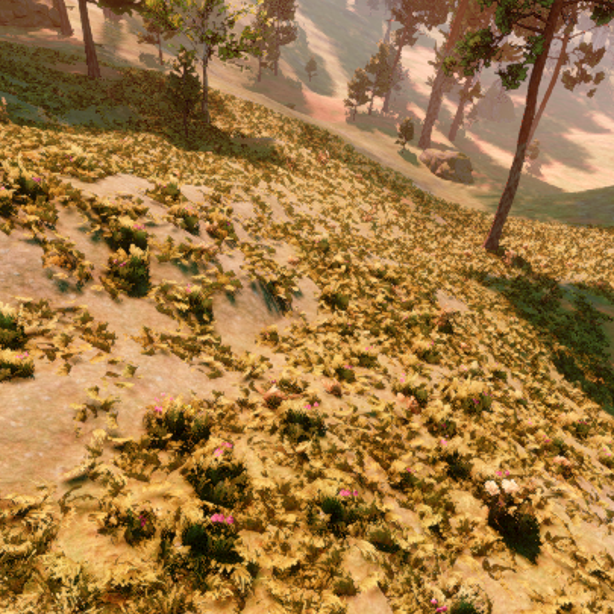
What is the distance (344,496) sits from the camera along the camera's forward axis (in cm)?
523

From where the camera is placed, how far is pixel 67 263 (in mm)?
7828

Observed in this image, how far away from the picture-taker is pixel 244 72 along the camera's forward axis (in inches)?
2757

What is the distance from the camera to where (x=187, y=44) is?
6771cm

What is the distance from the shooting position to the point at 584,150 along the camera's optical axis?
76417 millimetres

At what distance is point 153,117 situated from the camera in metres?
27.7

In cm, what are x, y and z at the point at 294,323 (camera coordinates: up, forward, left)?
(-39, 1043, 23)

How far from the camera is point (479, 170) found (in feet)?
183

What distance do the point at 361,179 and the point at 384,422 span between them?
23.3 meters

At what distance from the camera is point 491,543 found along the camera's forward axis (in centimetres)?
548

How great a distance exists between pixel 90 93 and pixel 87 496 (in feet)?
94.0

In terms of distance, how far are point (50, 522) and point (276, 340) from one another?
17.7 feet

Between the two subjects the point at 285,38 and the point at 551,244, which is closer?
the point at 551,244

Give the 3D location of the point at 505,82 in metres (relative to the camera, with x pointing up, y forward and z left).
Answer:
(9.66, 21.39, -8.69)

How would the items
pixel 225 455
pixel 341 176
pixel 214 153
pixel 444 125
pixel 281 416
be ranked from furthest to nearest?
pixel 444 125 > pixel 341 176 > pixel 214 153 > pixel 281 416 > pixel 225 455

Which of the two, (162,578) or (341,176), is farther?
(341,176)

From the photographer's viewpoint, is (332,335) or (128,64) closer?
(332,335)

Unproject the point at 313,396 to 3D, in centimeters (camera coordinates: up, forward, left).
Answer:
(-140, 741, -11)

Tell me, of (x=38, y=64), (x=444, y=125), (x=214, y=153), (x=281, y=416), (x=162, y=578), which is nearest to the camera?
(x=162, y=578)

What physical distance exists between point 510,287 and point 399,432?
1453 cm

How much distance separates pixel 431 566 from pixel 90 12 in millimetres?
62260

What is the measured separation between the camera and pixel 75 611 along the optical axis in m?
3.61

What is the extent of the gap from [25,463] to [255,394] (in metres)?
3.07
